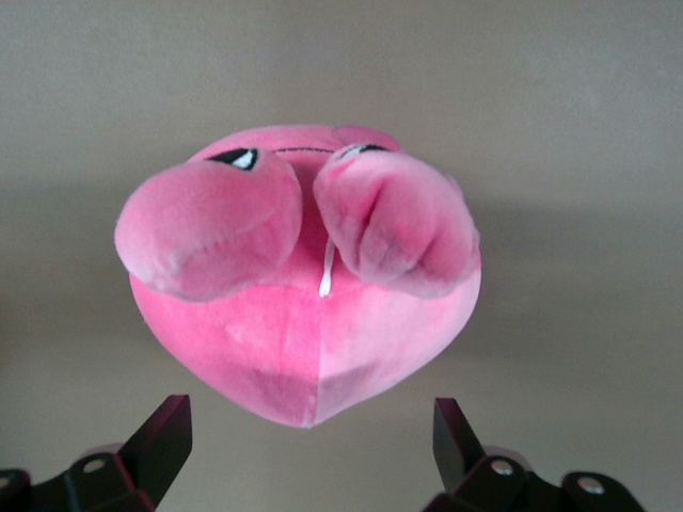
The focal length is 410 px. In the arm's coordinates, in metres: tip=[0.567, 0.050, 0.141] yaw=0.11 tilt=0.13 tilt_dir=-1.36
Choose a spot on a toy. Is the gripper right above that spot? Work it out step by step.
Toy: pixel (311, 289)
Where the gripper would land: (317, 394)
Gap right in the image ~ -0.001 m
Gap up in the image ~ 0.049 m
Image right, in the arm's axes = (cos(yaw), sin(yaw)) = (cos(0.11), sin(0.11)) = (0.994, 0.110)
Image up, in the arm's axes = (-sin(yaw), cos(yaw)) = (-0.110, 0.994)
Move = gap right * image right + gap up * image up = -0.001 * (0.994, 0.110) + 0.049 * (-0.110, 0.994) = (-0.006, 0.049) m
Goal = tip + move = (0.567, 0.050) + (-0.006, 0.049) = (0.561, 0.099) m
Distance to move = sqrt((-0.006)**2 + 0.049**2) = 0.049 m
Lined up (within 0.02 m)? 0.049 >= 0.02, so no
